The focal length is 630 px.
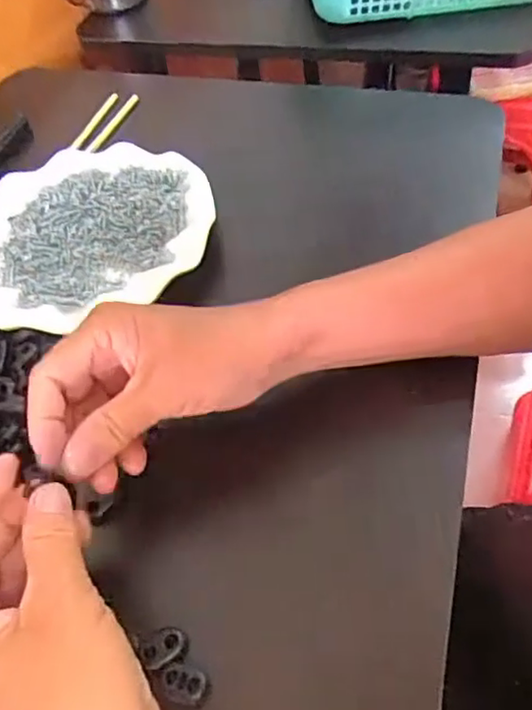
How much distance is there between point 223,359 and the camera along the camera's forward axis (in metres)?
0.296

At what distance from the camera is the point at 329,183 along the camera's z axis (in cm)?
53.0

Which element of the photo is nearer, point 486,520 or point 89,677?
point 89,677

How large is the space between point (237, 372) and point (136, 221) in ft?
0.650

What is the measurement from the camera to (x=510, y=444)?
121.5 cm

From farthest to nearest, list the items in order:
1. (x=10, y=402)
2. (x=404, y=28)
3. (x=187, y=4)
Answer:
(x=187, y=4)
(x=404, y=28)
(x=10, y=402)

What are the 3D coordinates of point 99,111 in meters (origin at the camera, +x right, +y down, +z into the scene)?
(-0.161, -0.237, 0.594)

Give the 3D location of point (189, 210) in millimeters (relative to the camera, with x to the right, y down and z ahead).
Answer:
(-55, -106, 451)

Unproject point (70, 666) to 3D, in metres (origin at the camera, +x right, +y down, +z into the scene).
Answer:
(-0.067, 0.107, 0.228)

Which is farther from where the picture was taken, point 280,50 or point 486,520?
point 280,50

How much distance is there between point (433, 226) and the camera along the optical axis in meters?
0.538

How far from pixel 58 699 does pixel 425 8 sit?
642 millimetres

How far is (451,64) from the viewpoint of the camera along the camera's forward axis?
0.591 meters

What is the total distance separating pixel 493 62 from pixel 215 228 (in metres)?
0.349

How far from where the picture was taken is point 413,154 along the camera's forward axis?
52.5 centimetres

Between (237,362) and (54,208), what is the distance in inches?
9.66

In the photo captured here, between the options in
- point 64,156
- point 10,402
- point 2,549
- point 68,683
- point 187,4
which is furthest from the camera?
point 187,4

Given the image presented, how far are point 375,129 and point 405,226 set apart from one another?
8.9 cm

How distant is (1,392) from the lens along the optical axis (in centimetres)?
37.0

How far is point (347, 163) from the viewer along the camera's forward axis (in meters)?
0.530

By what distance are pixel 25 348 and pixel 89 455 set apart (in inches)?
5.17

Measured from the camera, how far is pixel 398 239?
1.778ft

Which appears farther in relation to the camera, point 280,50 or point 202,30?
point 202,30
